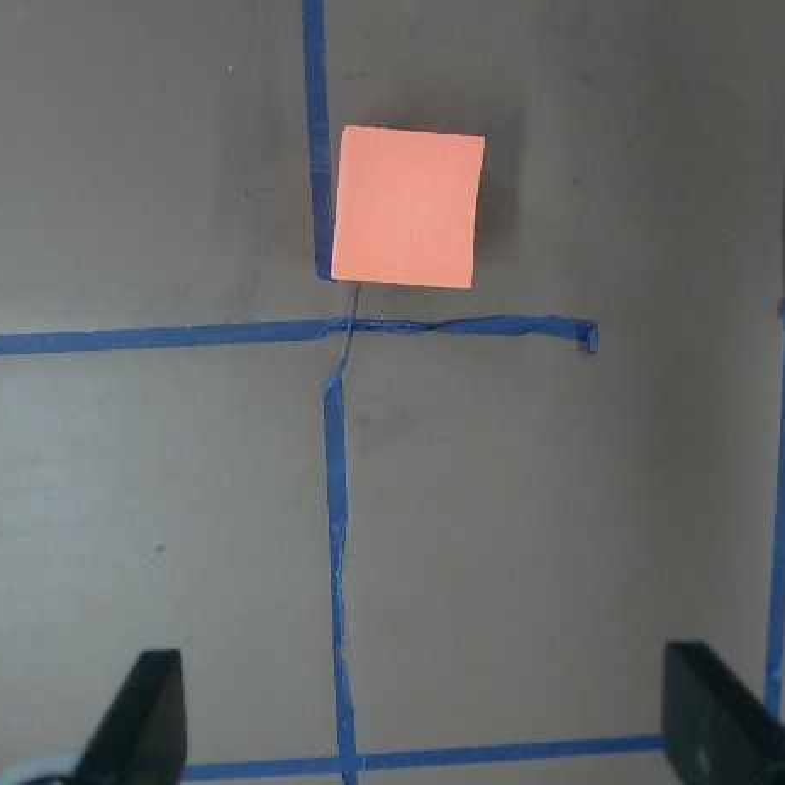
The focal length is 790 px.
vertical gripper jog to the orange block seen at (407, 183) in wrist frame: Up 12.1 cm
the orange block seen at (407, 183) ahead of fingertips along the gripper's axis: 17.7 cm
